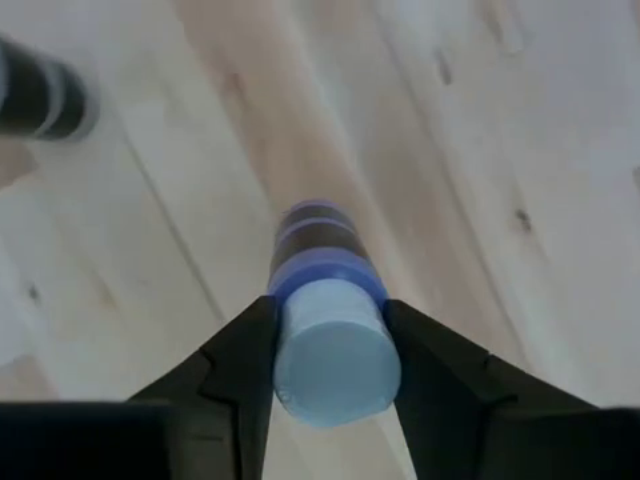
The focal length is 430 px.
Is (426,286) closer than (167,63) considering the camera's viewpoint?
No

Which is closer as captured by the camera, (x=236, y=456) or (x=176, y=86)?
(x=236, y=456)

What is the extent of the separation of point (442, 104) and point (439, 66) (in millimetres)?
16

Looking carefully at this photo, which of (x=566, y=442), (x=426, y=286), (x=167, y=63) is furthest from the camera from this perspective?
(x=426, y=286)

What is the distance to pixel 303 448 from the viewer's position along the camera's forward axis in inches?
8.65

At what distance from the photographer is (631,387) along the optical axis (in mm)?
224

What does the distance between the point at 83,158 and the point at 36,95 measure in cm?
4.9

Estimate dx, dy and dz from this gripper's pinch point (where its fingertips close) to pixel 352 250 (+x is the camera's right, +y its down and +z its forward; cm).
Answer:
(0.5, -1.7, 0.9)

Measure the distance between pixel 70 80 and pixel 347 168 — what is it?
122 mm

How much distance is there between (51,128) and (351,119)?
0.404 ft

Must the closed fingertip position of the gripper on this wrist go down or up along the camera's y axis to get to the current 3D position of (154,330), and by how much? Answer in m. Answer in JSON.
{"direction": "down", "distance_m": 0.024}

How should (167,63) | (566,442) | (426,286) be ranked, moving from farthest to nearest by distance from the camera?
1. (426,286)
2. (167,63)
3. (566,442)

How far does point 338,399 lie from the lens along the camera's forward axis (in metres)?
0.085

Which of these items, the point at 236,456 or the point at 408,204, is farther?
the point at 408,204

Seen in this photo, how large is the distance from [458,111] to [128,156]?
0.148 m

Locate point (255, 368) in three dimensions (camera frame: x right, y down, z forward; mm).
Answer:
(-11, 22, 72)

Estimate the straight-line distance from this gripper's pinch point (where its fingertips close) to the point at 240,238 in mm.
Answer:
101

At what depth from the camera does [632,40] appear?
0.196 meters

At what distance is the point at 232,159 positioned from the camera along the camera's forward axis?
7.63 inches

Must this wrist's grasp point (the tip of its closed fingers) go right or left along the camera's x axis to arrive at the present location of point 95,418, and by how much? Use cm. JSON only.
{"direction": "left", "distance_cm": 2.2}

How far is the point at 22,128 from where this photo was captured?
0.145 meters

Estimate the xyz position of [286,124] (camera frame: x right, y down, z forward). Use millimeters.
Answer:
(-15, -51, 193)

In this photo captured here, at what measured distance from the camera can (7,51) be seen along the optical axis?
0.426ft

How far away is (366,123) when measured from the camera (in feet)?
0.640

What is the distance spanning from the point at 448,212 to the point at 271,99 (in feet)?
0.312

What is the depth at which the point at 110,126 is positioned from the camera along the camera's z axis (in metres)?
0.188

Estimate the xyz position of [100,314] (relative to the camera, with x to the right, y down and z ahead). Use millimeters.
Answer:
(-105, 36, 202)
